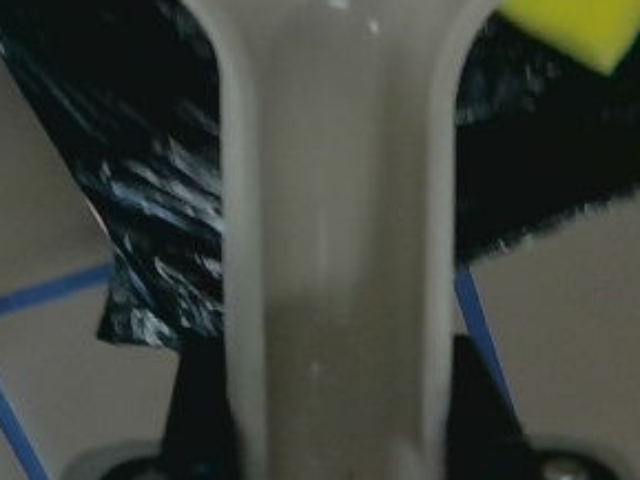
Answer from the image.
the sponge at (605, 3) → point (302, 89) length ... 244 millimeters
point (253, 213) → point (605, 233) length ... 376 millimeters
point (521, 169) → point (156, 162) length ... 132 millimeters
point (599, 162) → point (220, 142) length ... 137 millimeters
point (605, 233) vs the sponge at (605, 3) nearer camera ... The sponge at (605, 3)
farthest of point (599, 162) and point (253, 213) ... Point (599, 162)
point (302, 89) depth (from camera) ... 137 millimeters
